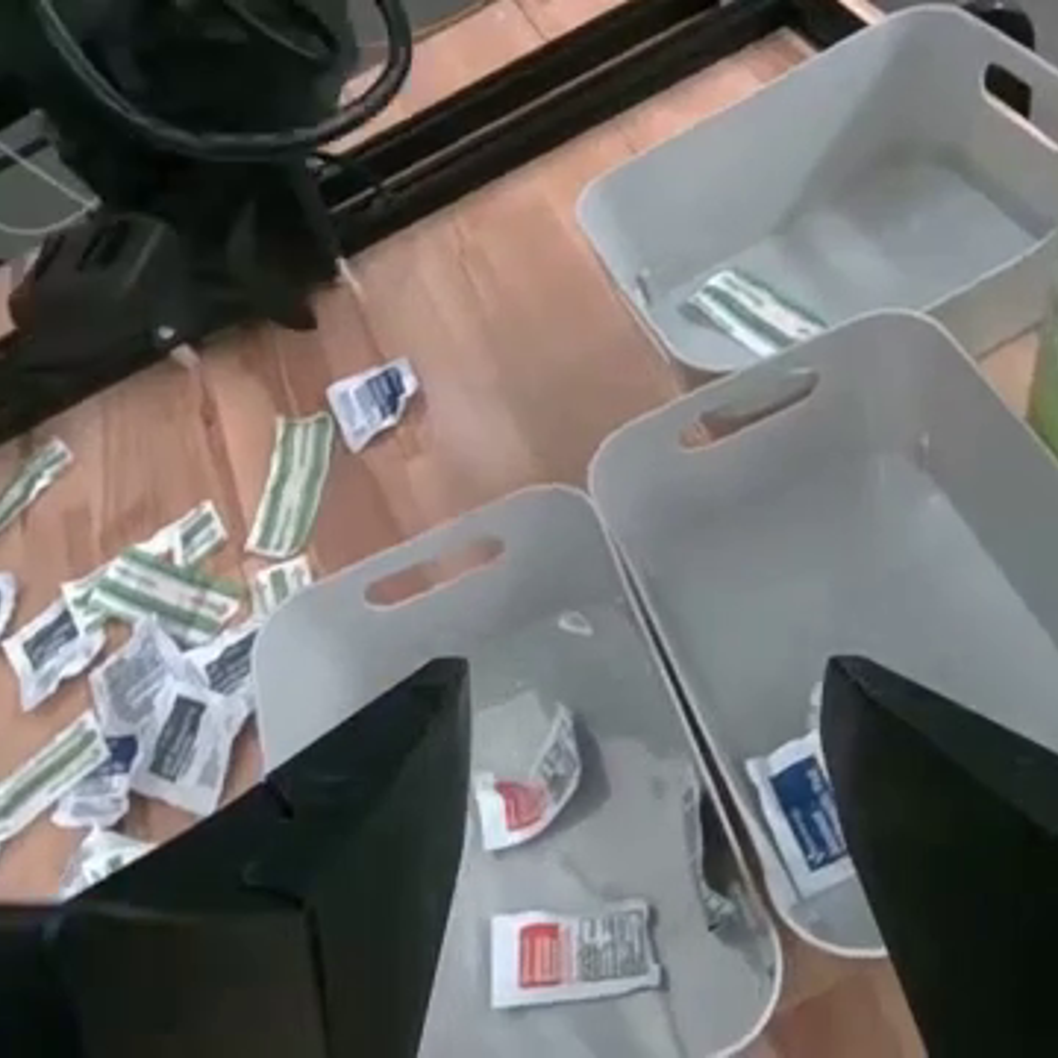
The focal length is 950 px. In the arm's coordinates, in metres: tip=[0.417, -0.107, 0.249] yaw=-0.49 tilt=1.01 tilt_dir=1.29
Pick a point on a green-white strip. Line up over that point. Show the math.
Green-white strip: at (301, 442)
Where the gripper would land: (850, 1017)
Gap right in the picture ≈ -0.238 m
Gap up in the picture ≈ 0.285 m
Picture right, in the arm's axes = (cos(yaw), sin(yaw)) = (cos(-0.49), sin(-0.49)) = (0.882, -0.471)
Picture up, in the arm's axes = (-sin(yaw), cos(yaw)) = (0.471, 0.882)
Move = gap right × picture right + gap up × picture up = -0.238 × (0.882, -0.471) + 0.285 × (0.471, 0.882) = (-0.076, 0.363) m
Goal = tip + move = (0.417, -0.107) + (-0.076, 0.363) = (0.341, 0.256) m
Length of the move = √((-0.076)² + 0.363²) = 0.371 m
Lined up already (within 0.02 m)? 0.371 ≥ 0.02, so no
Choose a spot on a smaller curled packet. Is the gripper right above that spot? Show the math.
Smaller curled packet: at (515, 803)
Where the gripper would land: (850, 1017)
Gap right in the picture ≈ -0.113 m
Gap up in the picture ≈ 0.079 m
Picture right, in the arm's axes = (cos(yaw), sin(yaw)) = (cos(-0.49), sin(-0.49)) = (0.882, -0.471)
Picture up, in the arm's axes = (-sin(yaw), cos(yaw)) = (0.471, 0.882)
Move = gap right × picture right + gap up × picture up = -0.113 × (0.882, -0.471) + 0.079 × (0.471, 0.882) = (-0.062, 0.123) m
Goal = tip + move = (0.417, -0.107) + (-0.062, 0.123) = (0.355, 0.016) m
Length of the move = √((-0.062)² + 0.123²) = 0.138 m
Lined up (within 0.02 m)? 0.138 ≥ 0.02, so no
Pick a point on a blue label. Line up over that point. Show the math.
Blue label: at (803, 792)
Where the gripper would land: (850, 1017)
Gap right in the picture ≈ -0.003 m
Gap up in the picture ≈ 0.069 m
Picture right, in the arm's axes = (cos(yaw), sin(yaw)) = (cos(-0.49), sin(-0.49)) = (0.882, -0.471)
Picture up, in the arm's axes = (-sin(yaw), cos(yaw)) = (0.471, 0.882)
Move = gap right × picture right + gap up × picture up = -0.003 × (0.882, -0.471) + 0.069 × (0.471, 0.882) = (0.030, 0.062) m
Goal = tip + move = (0.417, -0.107) + (0.030, 0.062) = (0.447, -0.045) m
Length of the move = √(0.030² + 0.062²) = 0.069 m
Lined up already (within 0.02 m)? 0.069 ≥ 0.02, so no
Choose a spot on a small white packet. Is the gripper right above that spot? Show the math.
Small white packet: at (568, 956)
Where the gripper would land: (850, 1017)
Gap right in the picture ≈ -0.093 m
Gap up in the picture ≈ 0.023 m
Picture right, in the arm's axes = (cos(yaw), sin(yaw)) = (cos(-0.49), sin(-0.49)) = (0.882, -0.471)
Picture up, in the arm's axes = (-sin(yaw), cos(yaw)) = (0.471, 0.882)
Move = gap right × picture right + gap up × picture up = -0.093 × (0.882, -0.471) + 0.023 × (0.471, 0.882) = (-0.071, 0.064) m
Goal = tip + move = (0.417, -0.107) + (-0.071, 0.064) = (0.346, -0.043) m
Length of the move = √((-0.071)² + 0.064²) = 0.096 m
Lined up (within 0.02 m)? 0.096 ≥ 0.02, so no
